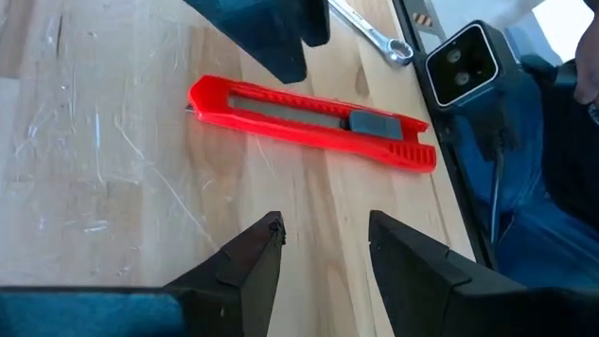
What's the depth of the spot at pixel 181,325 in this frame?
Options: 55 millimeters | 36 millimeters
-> 36 millimeters
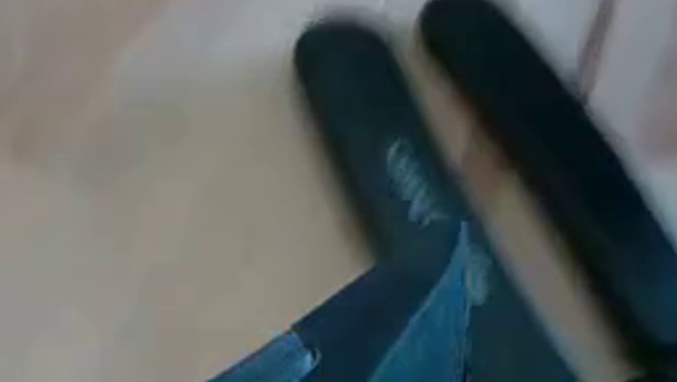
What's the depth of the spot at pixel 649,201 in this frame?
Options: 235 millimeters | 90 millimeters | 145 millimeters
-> 145 millimeters
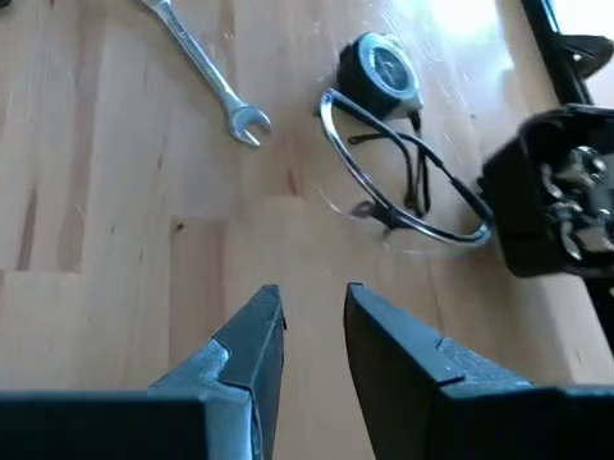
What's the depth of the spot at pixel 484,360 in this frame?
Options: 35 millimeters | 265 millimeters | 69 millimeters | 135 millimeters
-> 69 millimeters
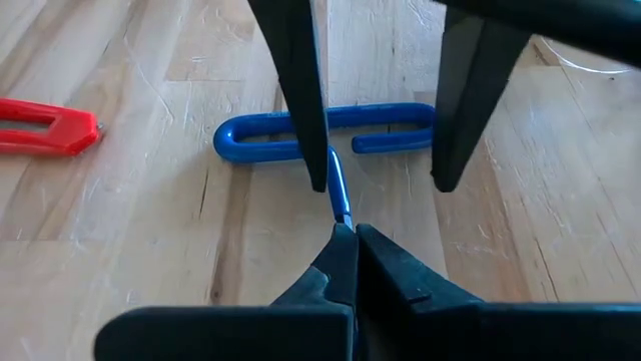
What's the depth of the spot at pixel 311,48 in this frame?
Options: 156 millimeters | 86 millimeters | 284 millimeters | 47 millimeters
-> 86 millimeters
